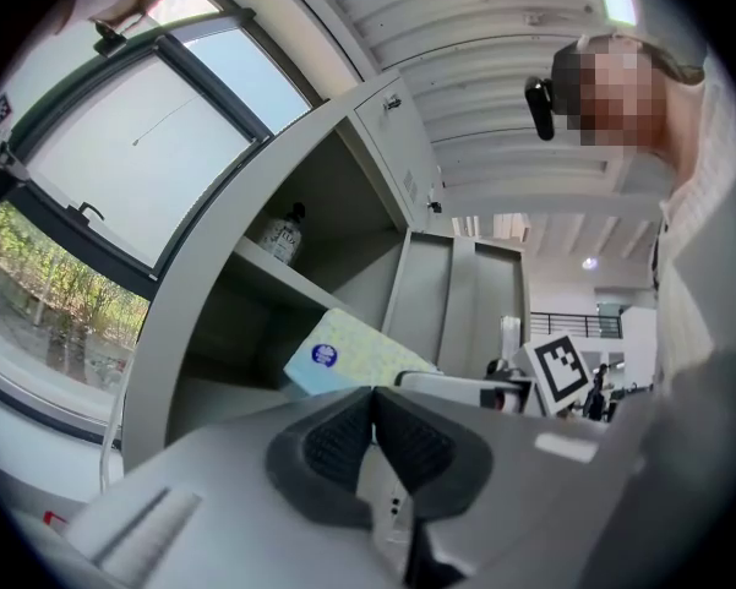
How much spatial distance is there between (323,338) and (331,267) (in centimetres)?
33.8

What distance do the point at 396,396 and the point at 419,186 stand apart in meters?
0.498

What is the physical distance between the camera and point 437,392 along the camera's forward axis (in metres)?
0.125

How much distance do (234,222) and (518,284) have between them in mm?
435

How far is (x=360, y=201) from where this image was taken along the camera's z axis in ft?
1.122

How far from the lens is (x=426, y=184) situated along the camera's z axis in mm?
497

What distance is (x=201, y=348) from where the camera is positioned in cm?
36.4

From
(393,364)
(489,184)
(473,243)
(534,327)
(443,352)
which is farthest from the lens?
(534,327)

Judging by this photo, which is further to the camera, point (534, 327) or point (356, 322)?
point (534, 327)

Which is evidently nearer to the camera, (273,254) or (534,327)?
(273,254)

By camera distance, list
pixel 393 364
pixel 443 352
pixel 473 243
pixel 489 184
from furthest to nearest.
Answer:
pixel 489 184, pixel 473 243, pixel 443 352, pixel 393 364

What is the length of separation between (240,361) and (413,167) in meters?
0.706

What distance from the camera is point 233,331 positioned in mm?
437

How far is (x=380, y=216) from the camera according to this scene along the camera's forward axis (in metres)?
0.368

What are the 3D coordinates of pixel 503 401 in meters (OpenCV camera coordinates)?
(0.109, 0.086, 0.117)

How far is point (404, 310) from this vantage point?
0.324m

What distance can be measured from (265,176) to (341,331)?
0.488 ft

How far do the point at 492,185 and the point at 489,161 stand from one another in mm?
236

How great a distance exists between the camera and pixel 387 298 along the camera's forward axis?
351mm

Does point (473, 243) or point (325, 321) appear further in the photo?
point (473, 243)

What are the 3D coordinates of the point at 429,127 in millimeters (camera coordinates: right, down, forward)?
(527, -1427, 1221)

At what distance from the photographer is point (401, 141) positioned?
34.4 centimetres

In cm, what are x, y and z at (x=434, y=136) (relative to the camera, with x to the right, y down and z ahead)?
(58.5, -139.4, 128.5)
